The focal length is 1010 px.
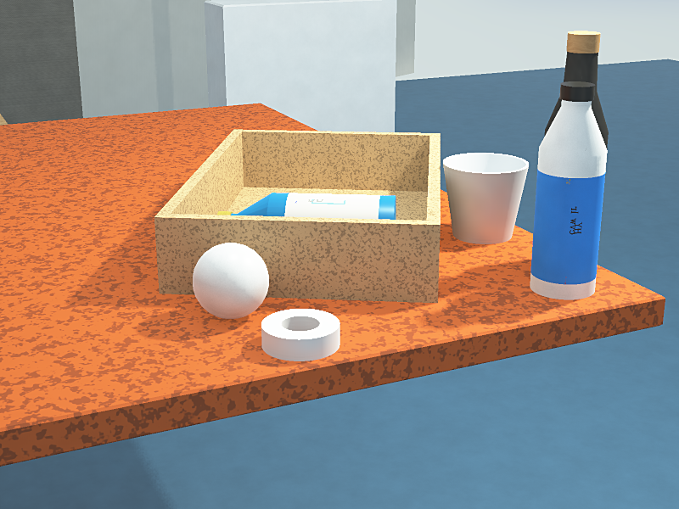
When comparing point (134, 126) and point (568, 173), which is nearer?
point (568, 173)

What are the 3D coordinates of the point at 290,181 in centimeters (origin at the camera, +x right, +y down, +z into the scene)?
(-6.2, -9.2, 128.2)

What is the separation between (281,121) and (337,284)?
80.9 cm

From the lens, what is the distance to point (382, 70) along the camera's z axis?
2.539m

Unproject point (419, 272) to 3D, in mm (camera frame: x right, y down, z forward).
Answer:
(73, 17, 915)

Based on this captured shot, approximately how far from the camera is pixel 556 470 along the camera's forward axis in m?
1.887

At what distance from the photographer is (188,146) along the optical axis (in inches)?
59.83

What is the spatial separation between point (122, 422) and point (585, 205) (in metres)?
0.444

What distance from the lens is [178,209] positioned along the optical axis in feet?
3.151

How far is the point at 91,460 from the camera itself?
1923 millimetres

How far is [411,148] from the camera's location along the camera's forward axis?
125.3 centimetres

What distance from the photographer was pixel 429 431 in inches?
79.79

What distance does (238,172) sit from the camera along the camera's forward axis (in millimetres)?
1250

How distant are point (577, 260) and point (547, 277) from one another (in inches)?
1.25

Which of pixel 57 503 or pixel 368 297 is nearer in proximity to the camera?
pixel 368 297

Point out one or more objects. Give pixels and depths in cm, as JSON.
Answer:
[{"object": "ball", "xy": [230, 281], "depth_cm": 85.0}, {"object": "bottle", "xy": [569, 198], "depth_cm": 90.0}, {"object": "cup", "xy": [484, 195], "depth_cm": 105.5}]

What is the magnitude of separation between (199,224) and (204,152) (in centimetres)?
58.1

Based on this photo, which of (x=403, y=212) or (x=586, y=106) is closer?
(x=586, y=106)
